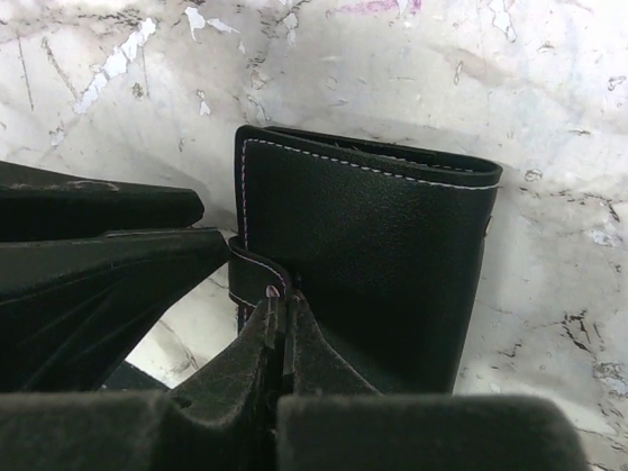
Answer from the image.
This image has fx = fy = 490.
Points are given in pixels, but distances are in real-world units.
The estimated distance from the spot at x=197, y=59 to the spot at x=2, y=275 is 9.0 centimetres.
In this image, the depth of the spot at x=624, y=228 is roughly 12.0 centimetres.
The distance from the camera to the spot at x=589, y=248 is 12.6 centimetres.
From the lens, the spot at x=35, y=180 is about 13.7 centimetres away.
